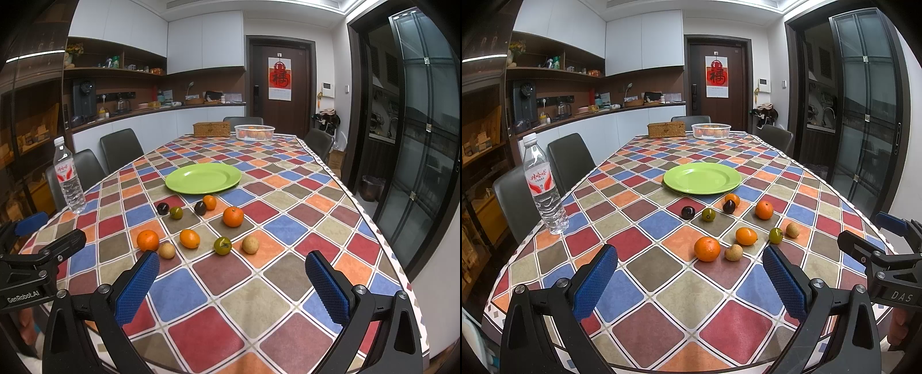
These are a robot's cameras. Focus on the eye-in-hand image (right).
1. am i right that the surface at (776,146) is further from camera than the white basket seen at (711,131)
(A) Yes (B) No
B
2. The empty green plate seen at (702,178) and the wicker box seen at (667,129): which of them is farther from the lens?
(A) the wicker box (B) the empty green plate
A
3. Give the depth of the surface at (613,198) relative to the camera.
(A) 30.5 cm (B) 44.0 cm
B
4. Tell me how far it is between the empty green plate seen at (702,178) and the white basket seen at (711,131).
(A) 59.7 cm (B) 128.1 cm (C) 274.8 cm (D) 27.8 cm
A
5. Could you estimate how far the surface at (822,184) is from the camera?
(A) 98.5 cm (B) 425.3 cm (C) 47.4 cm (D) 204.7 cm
C
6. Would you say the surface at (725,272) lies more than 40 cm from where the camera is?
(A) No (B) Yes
A
